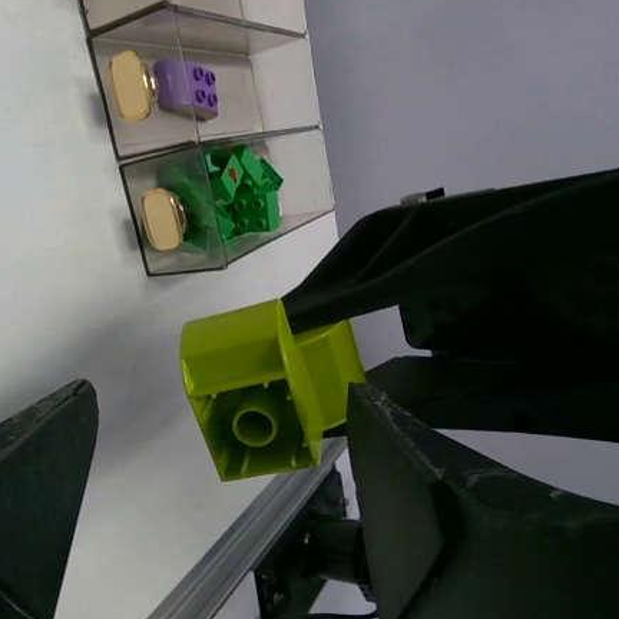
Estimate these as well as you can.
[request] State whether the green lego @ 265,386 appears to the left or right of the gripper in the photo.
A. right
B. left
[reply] A.
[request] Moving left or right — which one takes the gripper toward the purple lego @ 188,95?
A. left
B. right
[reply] A.
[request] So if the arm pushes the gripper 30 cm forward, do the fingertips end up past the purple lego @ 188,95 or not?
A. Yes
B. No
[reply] A.
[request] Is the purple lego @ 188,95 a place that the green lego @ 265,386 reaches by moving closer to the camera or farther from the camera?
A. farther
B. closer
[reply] A.
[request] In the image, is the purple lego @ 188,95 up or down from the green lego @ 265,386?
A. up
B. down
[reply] A.
